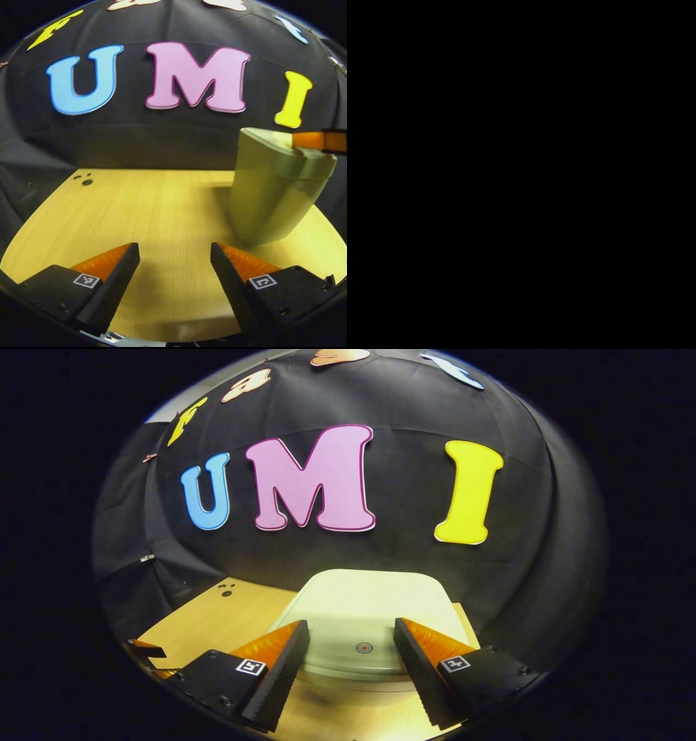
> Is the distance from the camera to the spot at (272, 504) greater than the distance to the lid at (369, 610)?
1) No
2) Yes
2
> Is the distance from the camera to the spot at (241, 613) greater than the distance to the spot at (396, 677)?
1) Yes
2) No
1
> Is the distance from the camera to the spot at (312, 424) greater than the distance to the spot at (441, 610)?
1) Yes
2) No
1
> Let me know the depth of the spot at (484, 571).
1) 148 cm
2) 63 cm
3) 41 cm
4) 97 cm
3
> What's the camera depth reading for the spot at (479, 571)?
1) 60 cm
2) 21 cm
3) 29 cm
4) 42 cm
4
